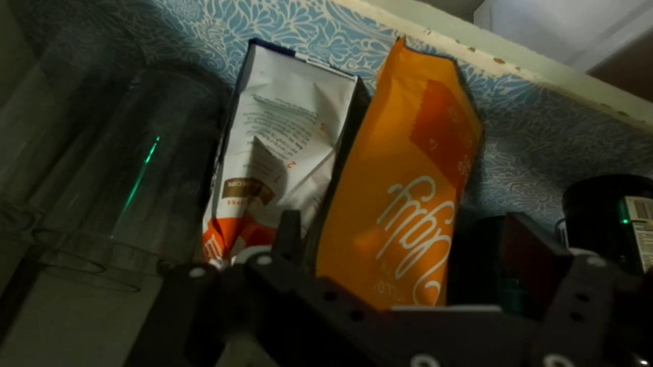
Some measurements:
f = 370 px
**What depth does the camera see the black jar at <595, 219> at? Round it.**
Depth: 29 cm.

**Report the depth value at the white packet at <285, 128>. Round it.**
20 cm or so.

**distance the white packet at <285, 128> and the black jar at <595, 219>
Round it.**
Best guess: 25 cm.

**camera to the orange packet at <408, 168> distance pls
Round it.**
Depth: 22 cm.

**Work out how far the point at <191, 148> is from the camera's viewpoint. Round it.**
Approximately 25 cm.

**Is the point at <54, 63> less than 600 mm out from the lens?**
yep

